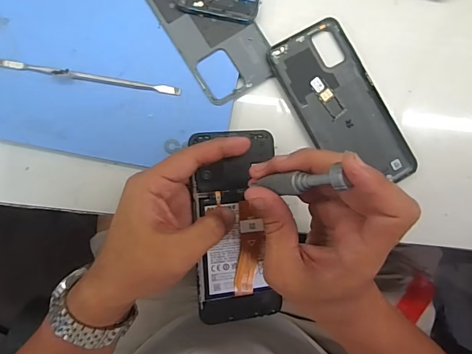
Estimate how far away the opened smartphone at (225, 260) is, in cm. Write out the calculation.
Edge pixels: (229, 132), (240, 319)
Physical size across the line of sight ≈ 15.9 cm
Apparent size = √((240 - 229)² + (319 - 132)²) = 187 px
Focal length ≈ 390 px
Distance = focal length · physical size / apparent size = 390 · 15.9 / 187 = 33.2 cm
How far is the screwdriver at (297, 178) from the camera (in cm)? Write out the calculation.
Edge pixels: (256, 185), (343, 172)
Physical size across the line of sight ≈ 5.8 cm
Apparent size = √((343 - 256)² + (185 - 172)²) = 88 px
Distance = focal length · physical size / apparent size = 390 · 5.8 / 88 = 25.7 cm
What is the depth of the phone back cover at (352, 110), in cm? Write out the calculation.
Edge pixels: (310, 25), (399, 182)
Physical size across the line of sight ≈ 16.6 cm
Apparent size = √((399 - 310)² + (182 - 25)²) = 180 px
Distance = focal length · physical size / apparent size = 390 · 16.6 / 180 = 36.0 cm
